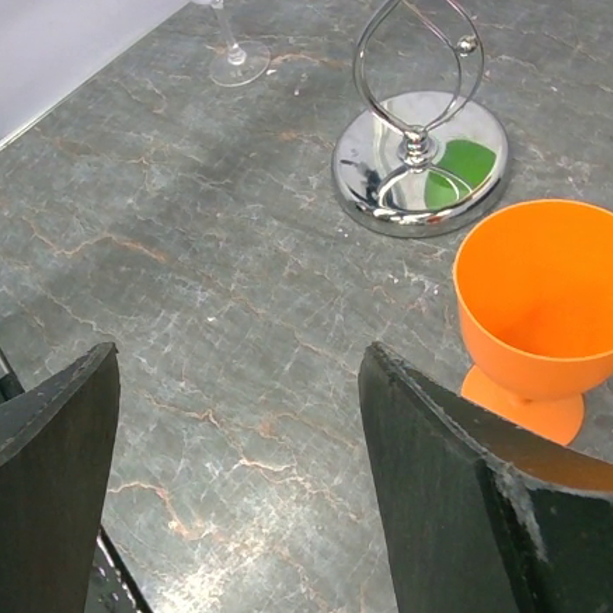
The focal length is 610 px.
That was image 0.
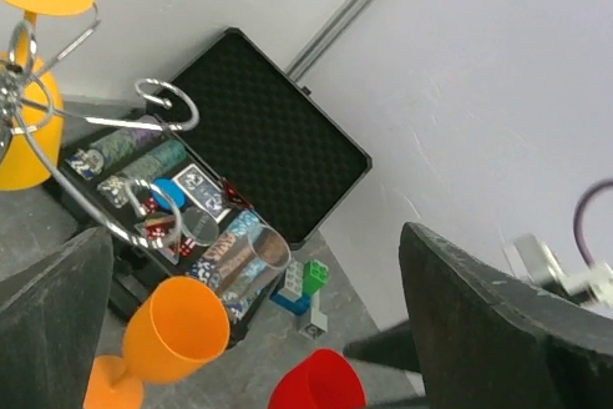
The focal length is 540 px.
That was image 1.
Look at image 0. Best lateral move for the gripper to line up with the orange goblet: right.
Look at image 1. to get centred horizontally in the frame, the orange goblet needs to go right.
